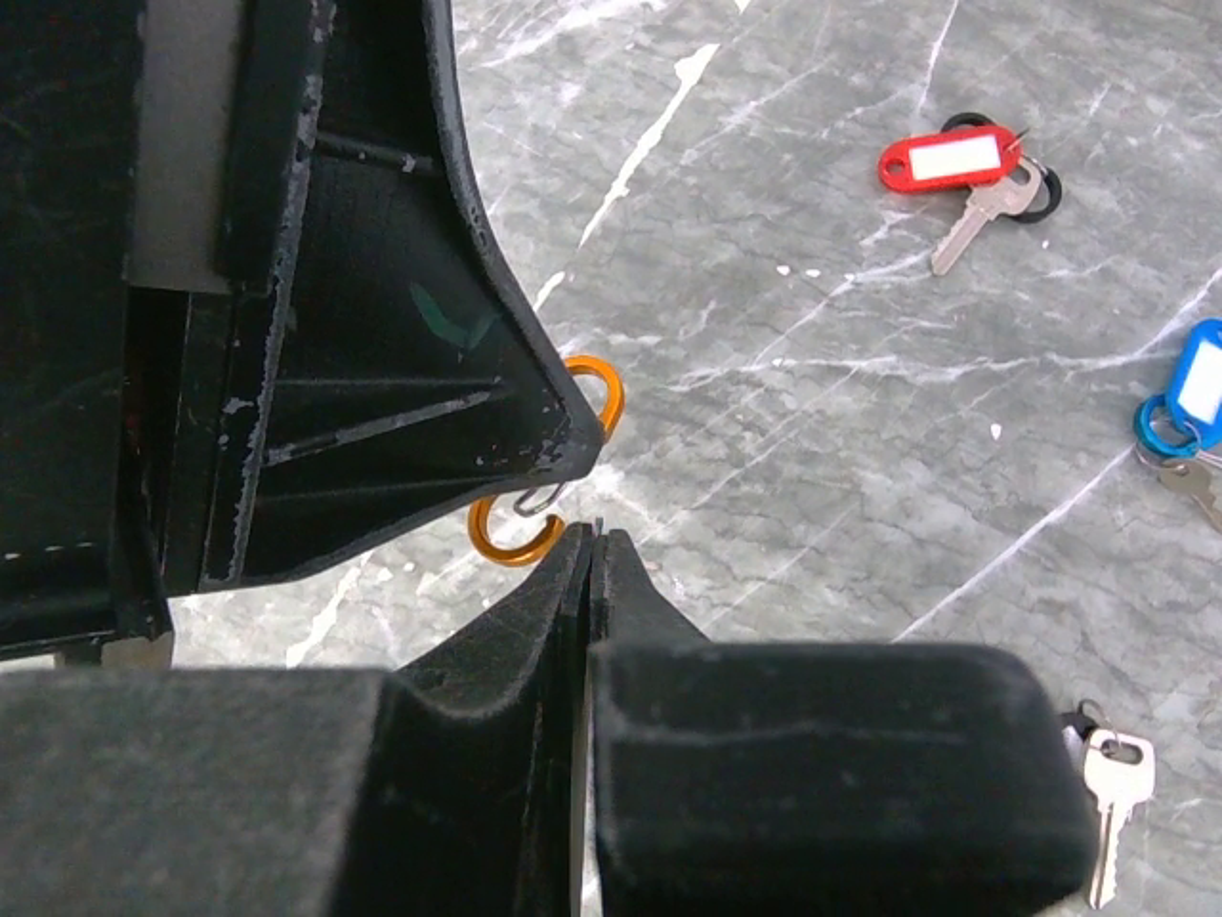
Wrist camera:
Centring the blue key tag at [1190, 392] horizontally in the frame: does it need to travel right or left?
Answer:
Left.
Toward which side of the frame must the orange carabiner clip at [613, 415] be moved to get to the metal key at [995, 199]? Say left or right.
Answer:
Right.
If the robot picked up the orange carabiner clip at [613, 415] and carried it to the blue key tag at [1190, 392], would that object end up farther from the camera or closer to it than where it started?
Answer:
Farther.
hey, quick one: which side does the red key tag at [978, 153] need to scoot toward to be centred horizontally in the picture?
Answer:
Left.
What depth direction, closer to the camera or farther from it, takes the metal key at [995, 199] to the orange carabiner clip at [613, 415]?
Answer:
Closer.
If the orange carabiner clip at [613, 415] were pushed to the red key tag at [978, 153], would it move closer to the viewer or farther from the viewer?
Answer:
Farther.
